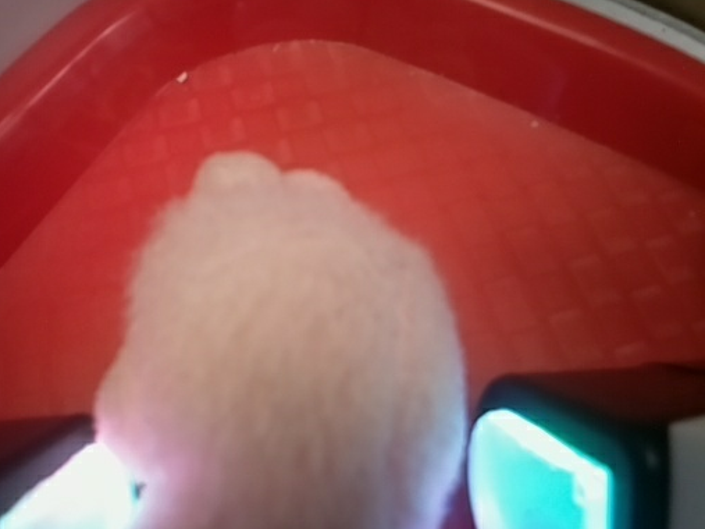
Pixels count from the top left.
What's the camera's distance to pixel (422, 70), in m? Return JSON.
Answer:
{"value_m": 0.102}
Give me the depth of pixel (702, 67). [m] Return JSON.
Answer:
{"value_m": 0.086}
What distance is pixel (604, 272) from the camera at, in m? Return JSON.
Answer:
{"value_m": 0.087}
